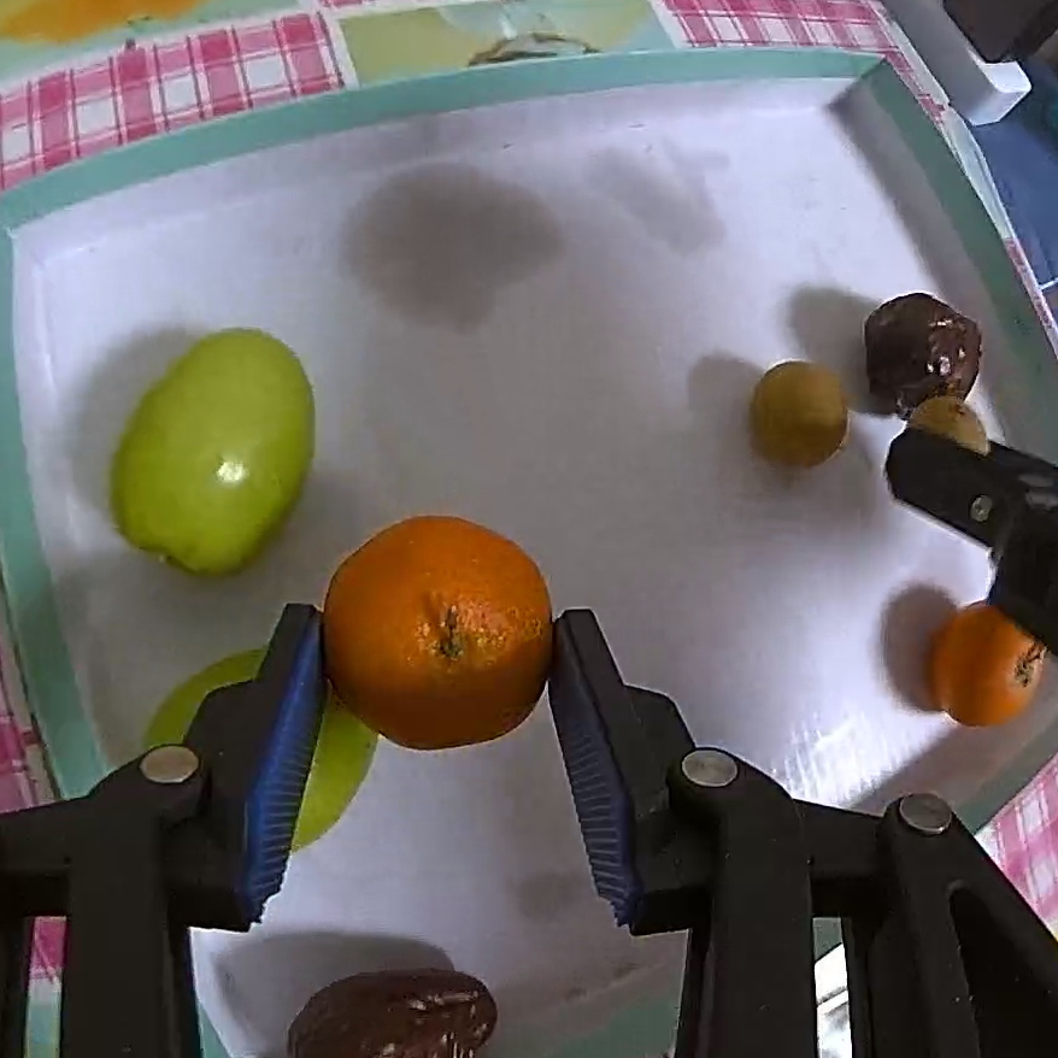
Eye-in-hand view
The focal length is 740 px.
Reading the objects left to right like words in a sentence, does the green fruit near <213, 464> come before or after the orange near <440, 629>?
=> before
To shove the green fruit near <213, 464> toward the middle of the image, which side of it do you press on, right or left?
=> left
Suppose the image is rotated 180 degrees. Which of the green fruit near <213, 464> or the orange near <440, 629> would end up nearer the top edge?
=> the orange
